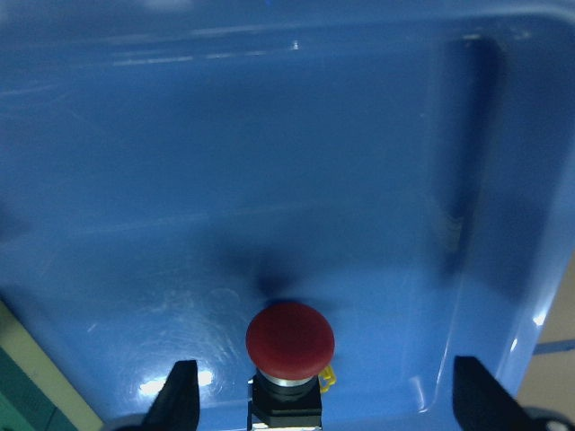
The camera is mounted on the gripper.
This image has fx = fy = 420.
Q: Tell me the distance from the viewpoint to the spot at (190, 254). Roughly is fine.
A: Its depth is about 178 millimeters.
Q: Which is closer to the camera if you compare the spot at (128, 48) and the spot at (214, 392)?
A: Pretty sure it's the spot at (128, 48).
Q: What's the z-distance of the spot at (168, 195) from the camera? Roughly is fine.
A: It's 161 millimeters away.
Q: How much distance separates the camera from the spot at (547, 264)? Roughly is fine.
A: About 158 millimeters.
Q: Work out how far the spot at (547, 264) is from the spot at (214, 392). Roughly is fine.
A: That's roughly 176 millimeters.
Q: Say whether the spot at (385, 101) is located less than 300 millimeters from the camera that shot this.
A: yes
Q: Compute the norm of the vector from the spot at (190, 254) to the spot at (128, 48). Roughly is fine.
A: It comes to 84 millimeters.
